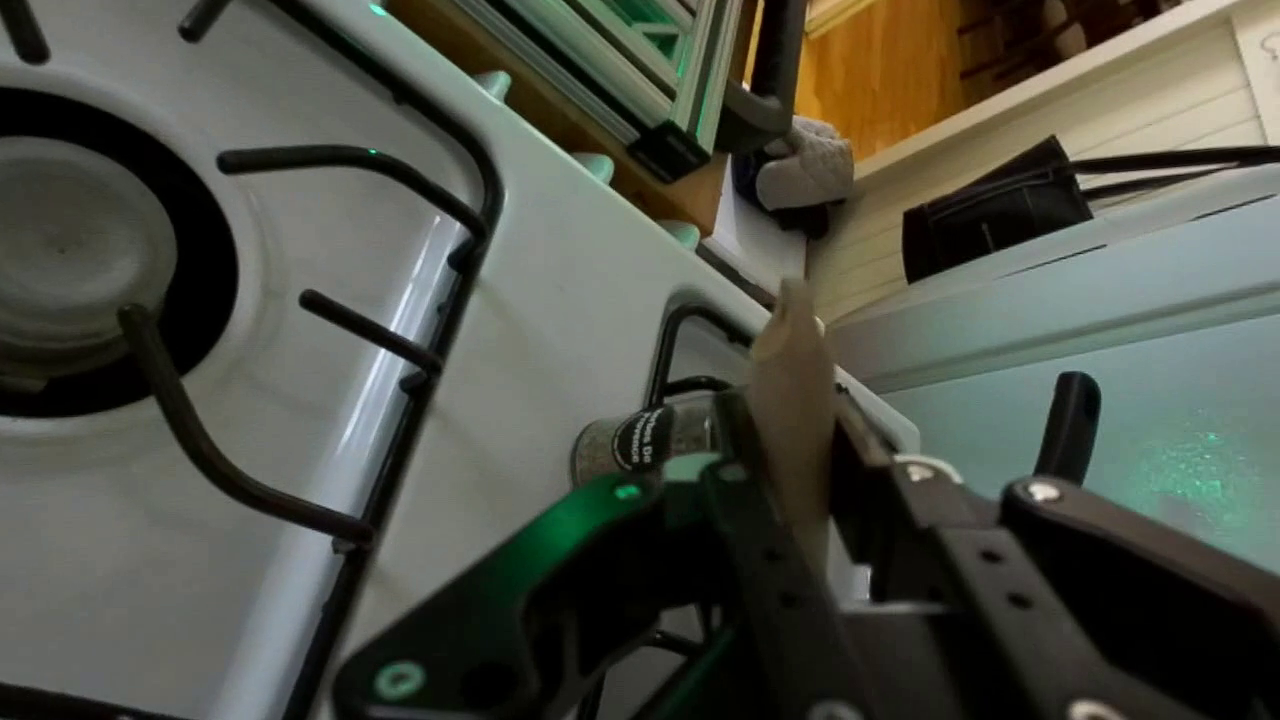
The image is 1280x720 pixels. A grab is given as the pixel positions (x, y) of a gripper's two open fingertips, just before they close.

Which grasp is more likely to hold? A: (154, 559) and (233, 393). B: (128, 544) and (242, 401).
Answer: B

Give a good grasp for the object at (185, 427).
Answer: [[150, 521], [241, 443]]

